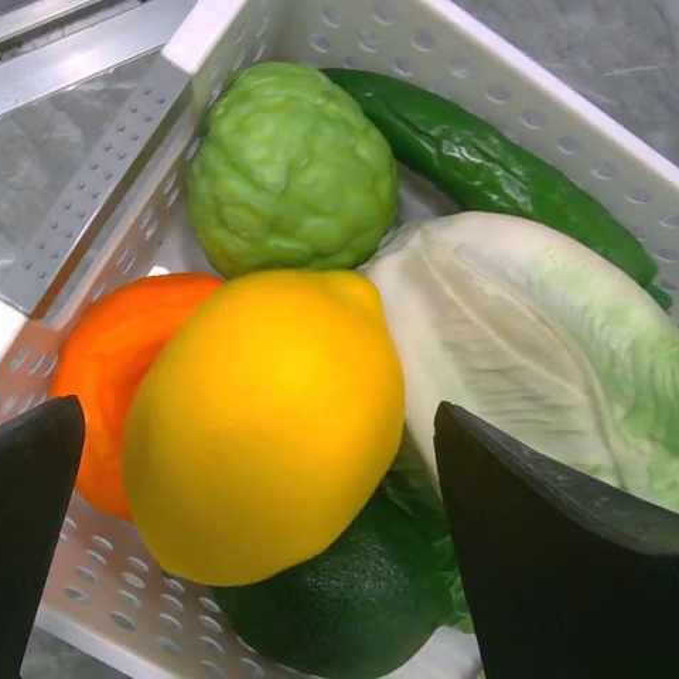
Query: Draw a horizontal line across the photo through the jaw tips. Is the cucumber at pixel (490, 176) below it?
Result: No.
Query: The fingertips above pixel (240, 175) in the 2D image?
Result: No.
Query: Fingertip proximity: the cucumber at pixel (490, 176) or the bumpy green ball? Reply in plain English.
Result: Looking at the cucumber at pixel (490, 176) and the bumpy green ball, the one closer to the robot's fingers is the bumpy green ball.
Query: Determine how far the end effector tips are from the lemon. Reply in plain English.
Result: The lemon sits 0.7 cm from the gripper's fingertips.
